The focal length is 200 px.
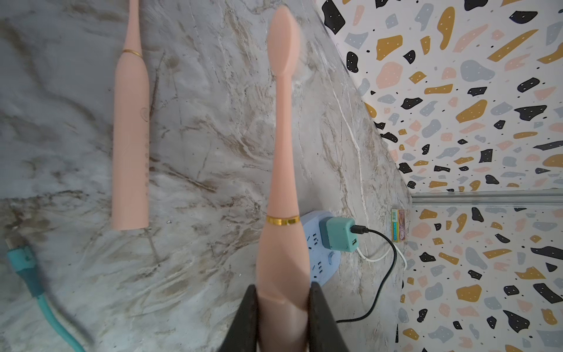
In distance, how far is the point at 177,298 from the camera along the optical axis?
7.54 inches

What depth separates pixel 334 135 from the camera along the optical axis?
392 millimetres

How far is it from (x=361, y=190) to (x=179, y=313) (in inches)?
16.06

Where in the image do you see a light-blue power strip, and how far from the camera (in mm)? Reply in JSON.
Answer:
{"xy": [320, 261], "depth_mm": 293}

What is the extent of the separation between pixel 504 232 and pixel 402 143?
38.5 centimetres

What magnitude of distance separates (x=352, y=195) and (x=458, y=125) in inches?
13.09

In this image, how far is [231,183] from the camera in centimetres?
23.5

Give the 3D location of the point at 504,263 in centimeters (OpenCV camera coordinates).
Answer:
(63.6, 20.9, 55.2)

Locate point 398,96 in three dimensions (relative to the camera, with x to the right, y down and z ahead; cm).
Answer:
(29.8, -19.9, 48.7)

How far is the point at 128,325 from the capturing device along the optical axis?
6.53 inches

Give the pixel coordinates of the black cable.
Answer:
[388,274]

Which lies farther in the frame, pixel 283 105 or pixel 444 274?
pixel 444 274

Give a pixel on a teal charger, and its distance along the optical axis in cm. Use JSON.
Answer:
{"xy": [339, 233], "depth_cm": 27.1}

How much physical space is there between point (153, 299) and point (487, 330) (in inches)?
30.82

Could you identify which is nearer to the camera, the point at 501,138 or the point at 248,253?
the point at 248,253

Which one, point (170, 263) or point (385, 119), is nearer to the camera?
point (170, 263)

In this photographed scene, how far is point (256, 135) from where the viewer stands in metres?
0.261

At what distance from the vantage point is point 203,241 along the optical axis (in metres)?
0.210

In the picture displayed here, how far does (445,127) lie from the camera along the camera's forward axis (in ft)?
1.667

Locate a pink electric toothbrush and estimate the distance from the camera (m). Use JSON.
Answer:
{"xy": [281, 182], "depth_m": 0.073}

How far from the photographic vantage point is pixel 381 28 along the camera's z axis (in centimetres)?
39.0
